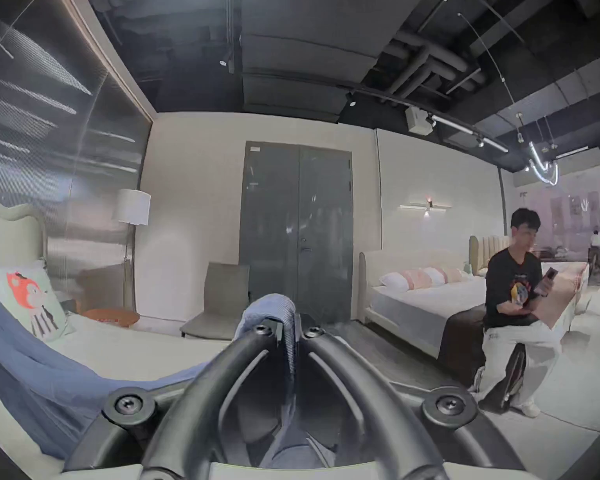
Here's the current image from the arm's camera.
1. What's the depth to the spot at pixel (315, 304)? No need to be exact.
roughly 2.8 metres
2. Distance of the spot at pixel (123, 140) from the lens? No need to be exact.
roughly 1.8 metres
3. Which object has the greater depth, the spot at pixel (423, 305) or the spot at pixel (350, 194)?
the spot at pixel (350, 194)
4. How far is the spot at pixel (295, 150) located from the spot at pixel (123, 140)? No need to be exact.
roughly 2.1 metres
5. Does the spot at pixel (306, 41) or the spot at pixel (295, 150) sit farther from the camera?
the spot at pixel (295, 150)
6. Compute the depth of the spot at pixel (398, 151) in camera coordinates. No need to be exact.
roughly 3.0 metres
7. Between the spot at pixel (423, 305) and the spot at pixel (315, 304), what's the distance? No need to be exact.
roughly 1.4 metres
